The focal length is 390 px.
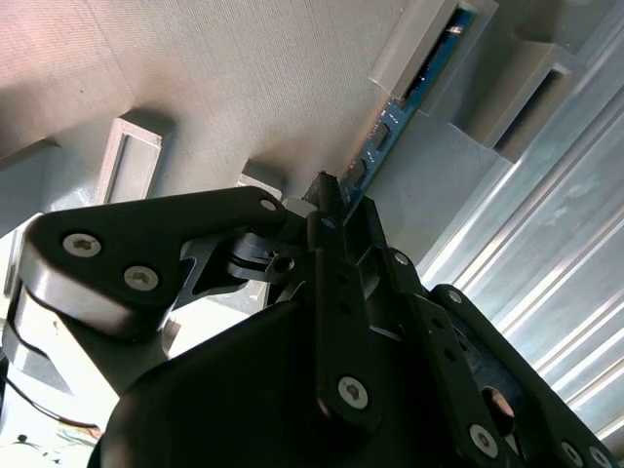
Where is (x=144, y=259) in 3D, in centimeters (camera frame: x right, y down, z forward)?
(-3.3, 0.6, 7.8)

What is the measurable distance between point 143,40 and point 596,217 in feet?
0.664

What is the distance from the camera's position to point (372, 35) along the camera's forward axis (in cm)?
13.2

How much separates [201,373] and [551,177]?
166mm

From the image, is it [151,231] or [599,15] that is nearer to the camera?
[151,231]

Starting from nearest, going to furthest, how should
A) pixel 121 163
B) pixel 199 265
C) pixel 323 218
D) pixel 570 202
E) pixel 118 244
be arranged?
pixel 118 244, pixel 199 265, pixel 323 218, pixel 121 163, pixel 570 202

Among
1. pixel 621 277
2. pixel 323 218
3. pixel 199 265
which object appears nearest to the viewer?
pixel 199 265

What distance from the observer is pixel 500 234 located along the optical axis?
17.9 cm

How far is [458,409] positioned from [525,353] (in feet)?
0.582

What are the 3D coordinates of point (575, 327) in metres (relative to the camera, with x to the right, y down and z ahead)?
(0.143, 0.052, 0.207)

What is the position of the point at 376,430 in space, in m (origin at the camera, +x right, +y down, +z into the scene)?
(0.011, 0.033, 0.063)

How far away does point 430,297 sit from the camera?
0.392ft

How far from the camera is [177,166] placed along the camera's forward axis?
0.507 feet

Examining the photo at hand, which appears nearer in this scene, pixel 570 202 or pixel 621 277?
pixel 570 202

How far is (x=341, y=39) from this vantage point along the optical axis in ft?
0.435

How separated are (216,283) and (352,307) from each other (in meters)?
0.046

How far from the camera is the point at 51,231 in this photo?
0.240 feet

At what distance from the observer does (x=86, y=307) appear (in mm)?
68

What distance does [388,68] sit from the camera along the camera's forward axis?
0.431ft

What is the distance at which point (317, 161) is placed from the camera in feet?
0.505

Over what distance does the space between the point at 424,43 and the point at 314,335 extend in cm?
9.2

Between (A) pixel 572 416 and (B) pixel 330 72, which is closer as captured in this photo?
(A) pixel 572 416

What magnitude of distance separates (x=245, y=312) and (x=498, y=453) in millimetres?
145
